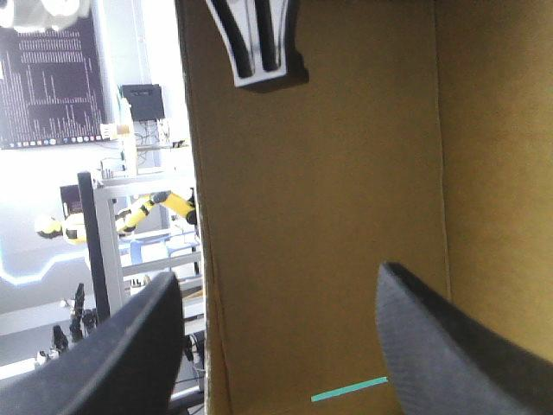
Looking at this photo, what's the depth of the spot at pixel column 155, row 349?
97 millimeters, roughly.
Is the spot at pixel column 142, row 341 more distant from the camera than 200 millimeters? Write 1 for yes and 0 for no.
0
What's the length of the vector from the spot at pixel column 495, row 386 to the spot at pixel column 142, row 341?
Roughly 65 millimeters.
Tell me how far into the scene the spot at pixel column 44, row 262 sits, measured from the camera.
I'd say 4328 millimeters.
Estimate the distance from the camera to the spot at pixel column 85, row 153.
Its depth is about 4563 millimeters.
How far is it from the spot at pixel column 115, row 61 over to the spot at pixel column 155, row 349?
Estimated: 5048 millimeters.
